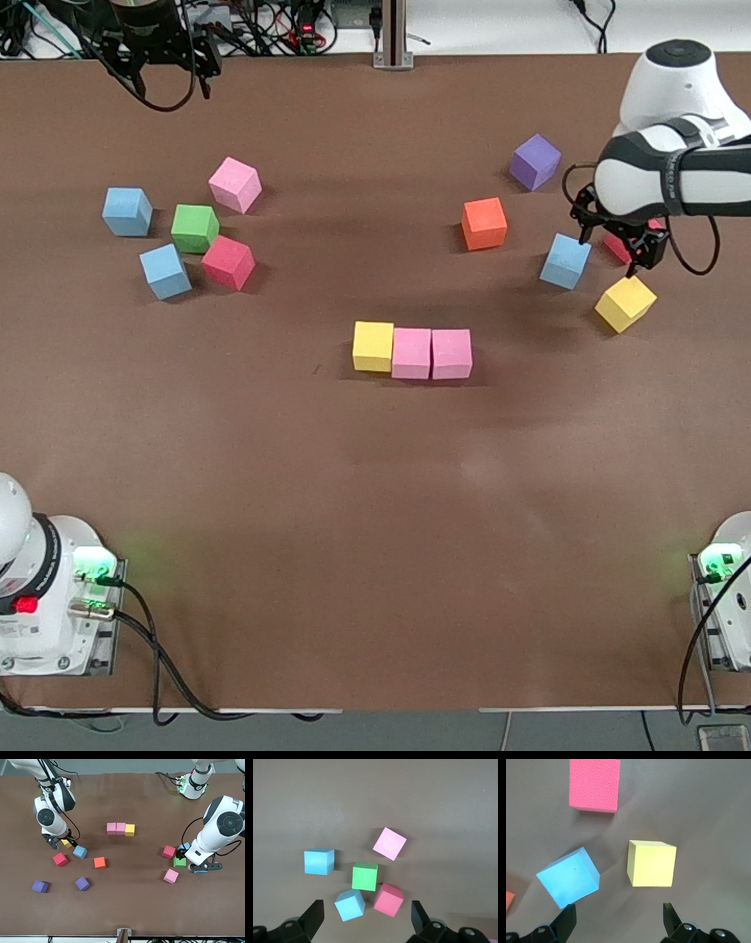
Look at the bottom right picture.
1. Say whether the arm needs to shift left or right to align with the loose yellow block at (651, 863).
Right
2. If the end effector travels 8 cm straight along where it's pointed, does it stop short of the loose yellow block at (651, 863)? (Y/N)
N
